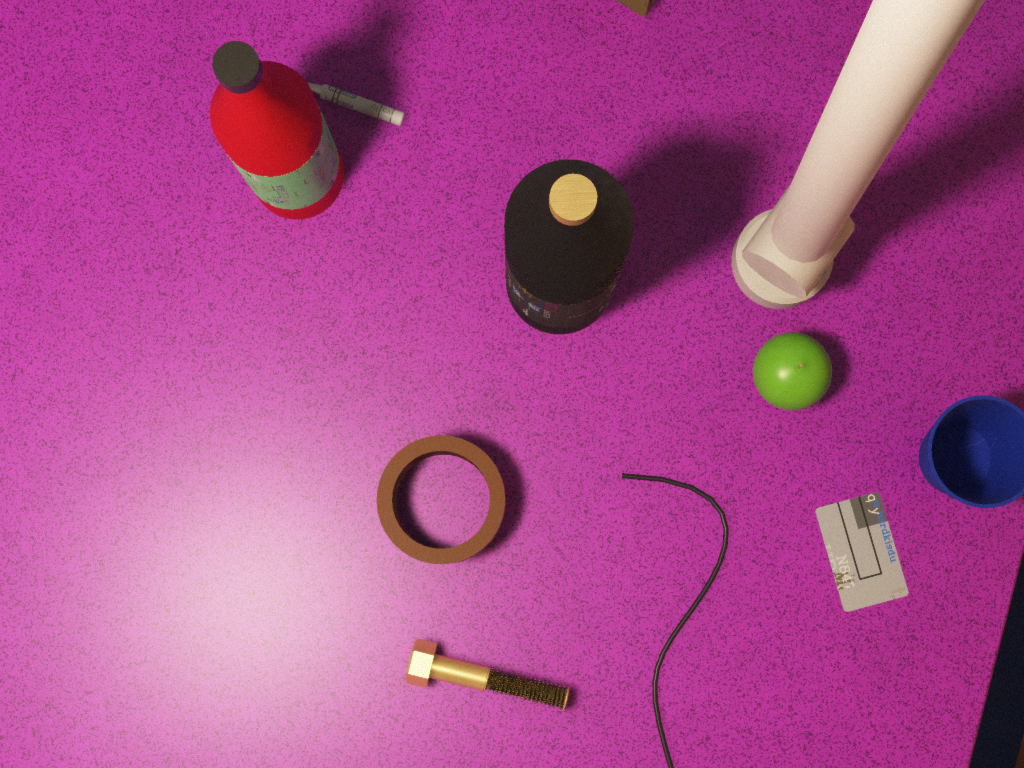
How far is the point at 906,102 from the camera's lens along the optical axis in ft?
2.744

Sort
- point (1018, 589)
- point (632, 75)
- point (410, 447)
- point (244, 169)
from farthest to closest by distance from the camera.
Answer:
1. point (1018, 589)
2. point (632, 75)
3. point (410, 447)
4. point (244, 169)

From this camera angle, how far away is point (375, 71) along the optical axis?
4.413 feet

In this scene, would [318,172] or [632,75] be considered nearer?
[318,172]

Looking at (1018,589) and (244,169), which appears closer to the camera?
(244,169)

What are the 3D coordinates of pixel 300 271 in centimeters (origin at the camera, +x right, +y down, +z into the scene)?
(-17.3, -9.2, 132.7)

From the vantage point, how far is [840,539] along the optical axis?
1.302 meters

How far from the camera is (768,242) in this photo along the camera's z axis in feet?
3.976

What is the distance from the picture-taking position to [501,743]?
1.286 meters

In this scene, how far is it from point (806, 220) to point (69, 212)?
2.009ft

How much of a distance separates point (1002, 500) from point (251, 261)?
2.047ft

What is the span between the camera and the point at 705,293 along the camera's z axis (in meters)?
1.325

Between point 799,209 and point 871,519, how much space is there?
1.082 ft

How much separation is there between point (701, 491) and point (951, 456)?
8.03 inches

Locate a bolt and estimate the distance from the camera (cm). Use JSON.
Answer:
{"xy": [476, 676], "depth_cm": 126.7}

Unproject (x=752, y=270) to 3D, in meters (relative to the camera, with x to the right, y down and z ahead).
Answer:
(0.192, -0.091, 1.291)

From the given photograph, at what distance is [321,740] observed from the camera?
128.7cm

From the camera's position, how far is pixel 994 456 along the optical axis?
4.264 feet
